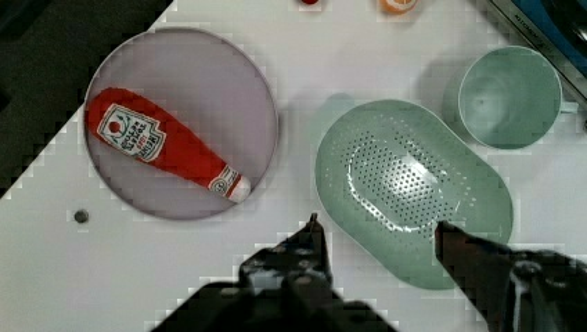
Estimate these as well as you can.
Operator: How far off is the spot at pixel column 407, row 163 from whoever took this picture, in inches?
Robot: 21.4 inches
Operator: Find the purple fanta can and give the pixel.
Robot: not in the image
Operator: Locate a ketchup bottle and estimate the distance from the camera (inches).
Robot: column 164, row 145, 20.3 inches
